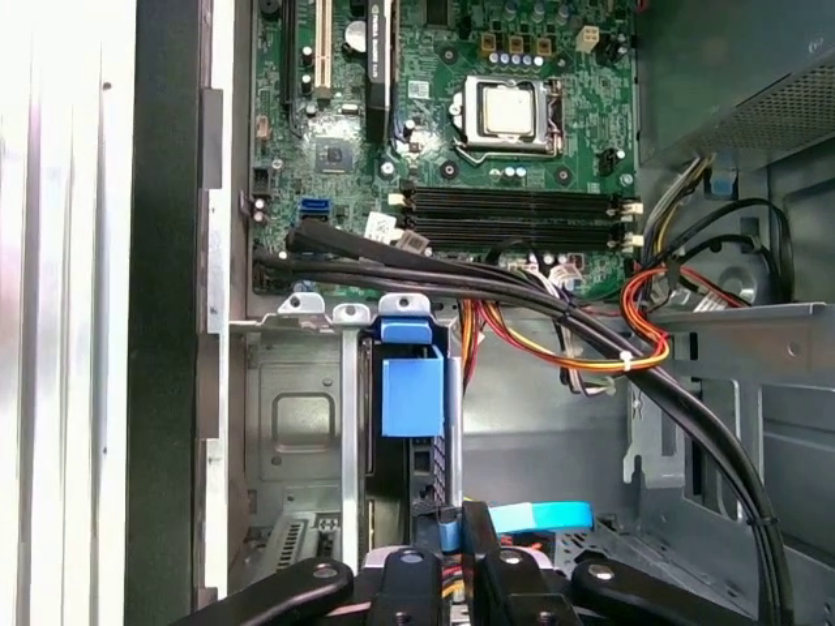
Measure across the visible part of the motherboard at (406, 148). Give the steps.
Actual span ≈ 24.5 cm
Edge pixels: (252, 148), (633, 148)
Span in the image = 633 - 252 = 381 px
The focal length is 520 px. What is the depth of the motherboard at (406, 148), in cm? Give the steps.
Distance from the camera = focal length * actual span / span in the image = 520 * 24.5 / 381 = 33.4 cm
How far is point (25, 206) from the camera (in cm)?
30.6
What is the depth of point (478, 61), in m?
0.329
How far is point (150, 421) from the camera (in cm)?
14.7
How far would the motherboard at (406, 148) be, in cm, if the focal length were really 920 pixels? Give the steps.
Distance from the camera = focal length * actual span / span in the image = 920 * 24.5 / 381 = 59.2 cm
